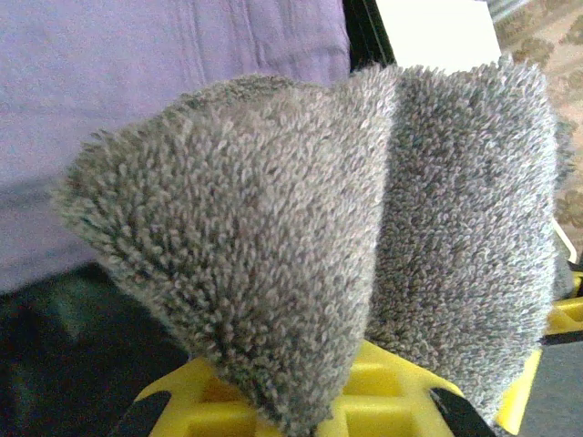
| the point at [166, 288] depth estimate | 61 millimeters |
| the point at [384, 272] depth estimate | 108 millimeters |
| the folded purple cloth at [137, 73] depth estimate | 213 millimeters |
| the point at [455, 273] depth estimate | 107 millimeters |
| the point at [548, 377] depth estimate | 114 millimeters |
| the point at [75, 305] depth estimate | 185 millimeters |
